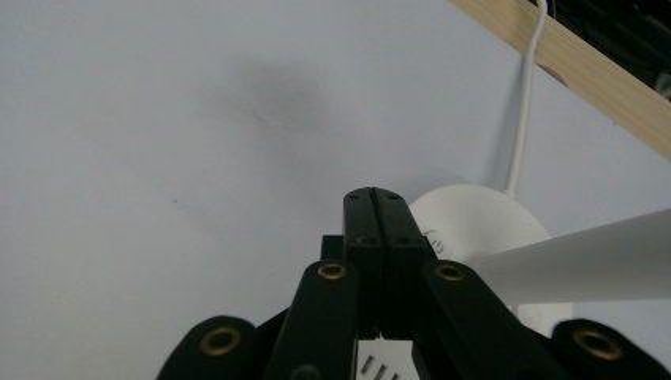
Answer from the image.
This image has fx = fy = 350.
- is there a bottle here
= No
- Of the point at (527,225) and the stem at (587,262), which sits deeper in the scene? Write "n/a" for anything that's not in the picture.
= point at (527,225)
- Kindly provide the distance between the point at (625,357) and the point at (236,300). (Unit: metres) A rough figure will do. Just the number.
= 0.15
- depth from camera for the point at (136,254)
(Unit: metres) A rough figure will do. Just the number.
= 0.17
